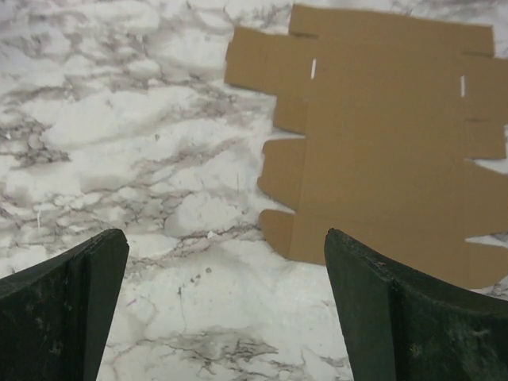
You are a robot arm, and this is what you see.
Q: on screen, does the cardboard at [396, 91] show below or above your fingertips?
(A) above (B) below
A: A
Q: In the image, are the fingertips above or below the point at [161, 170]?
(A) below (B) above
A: A
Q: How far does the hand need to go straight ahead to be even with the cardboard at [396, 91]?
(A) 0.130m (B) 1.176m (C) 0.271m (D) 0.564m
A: C
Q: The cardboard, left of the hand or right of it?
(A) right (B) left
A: A
